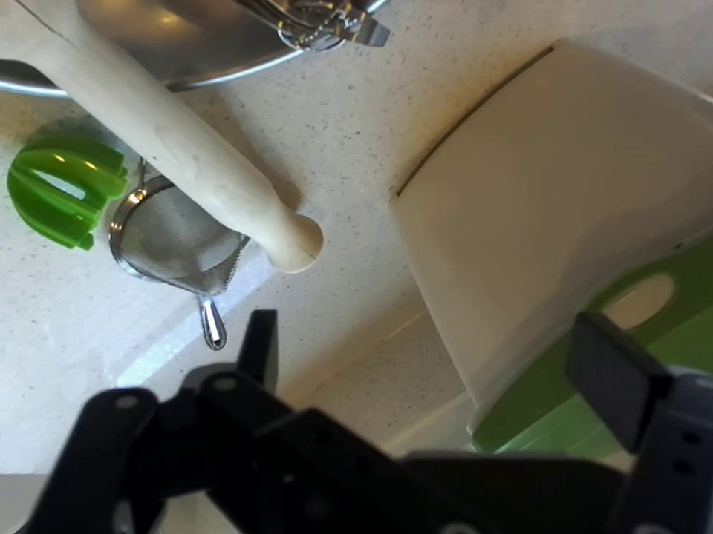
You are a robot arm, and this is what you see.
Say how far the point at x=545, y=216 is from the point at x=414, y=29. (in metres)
about 0.148 m
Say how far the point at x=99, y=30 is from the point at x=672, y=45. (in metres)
about 0.473 m
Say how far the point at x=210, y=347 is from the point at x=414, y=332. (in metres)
about 0.282 m
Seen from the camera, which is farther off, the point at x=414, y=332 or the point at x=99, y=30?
the point at x=414, y=332
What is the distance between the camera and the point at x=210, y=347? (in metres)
about 0.520 m
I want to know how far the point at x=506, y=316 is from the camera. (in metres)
about 0.370 m
